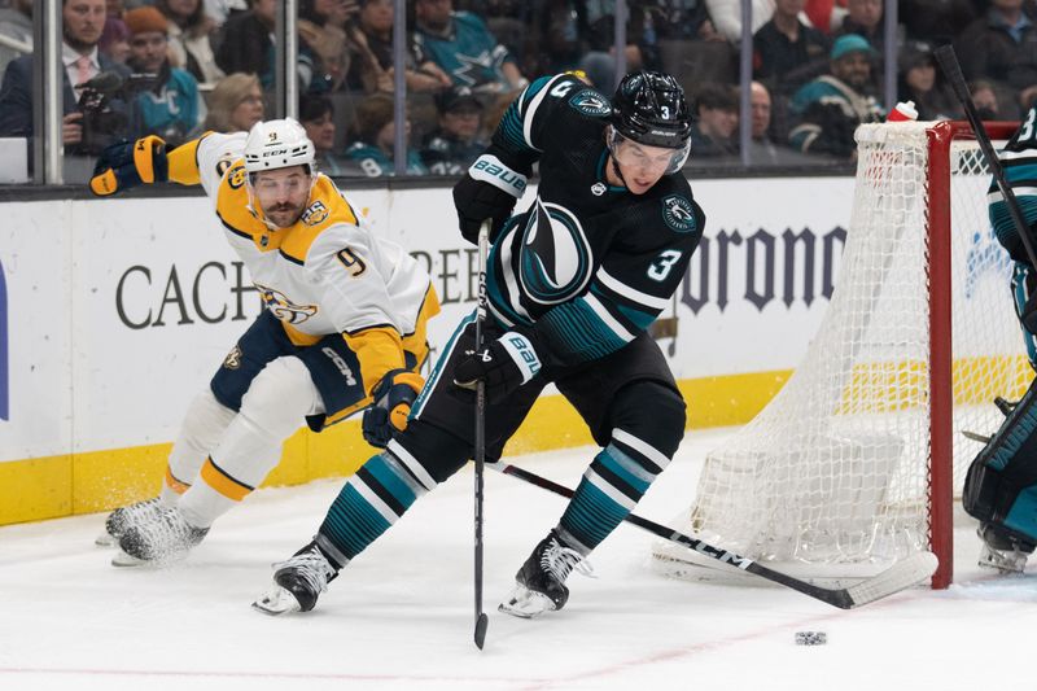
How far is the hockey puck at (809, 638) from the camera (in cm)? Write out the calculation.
Edge pixels: (794, 639), (827, 637)
Actual size ≈ 5.9 cm
Size in the image = √((827 − 794)² + (639 − 637)²) = 33 px
Focal length ≈ 4000 px
Distance = focal length × actual size / size in the image = 4000 × 5.9 / 33 = 715.2 cm
